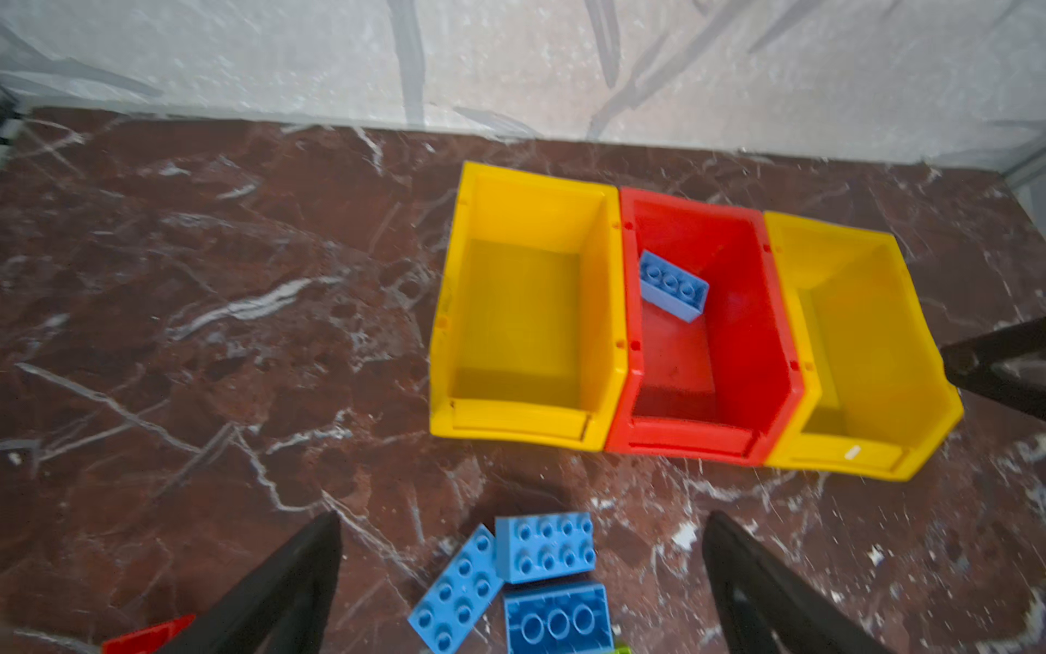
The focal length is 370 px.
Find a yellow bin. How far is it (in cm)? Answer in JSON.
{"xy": [528, 357], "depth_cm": 30.4}
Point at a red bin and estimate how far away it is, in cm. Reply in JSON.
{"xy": [713, 382], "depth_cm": 31.9}
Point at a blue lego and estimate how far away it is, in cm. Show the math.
Position in the image: (444, 616)
Endpoints: (441, 575), (485, 609)
Span in pixels = sqrt((485 - 441)**2 + (609 - 575)**2) = 56 px
Physical span ~ 3.3 cm
Distance = focal length * physical span / span in pixels = 370 * 3.3 / 56 = 21.8 cm
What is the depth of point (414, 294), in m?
0.314
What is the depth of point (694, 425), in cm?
25.8
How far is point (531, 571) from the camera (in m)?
0.218
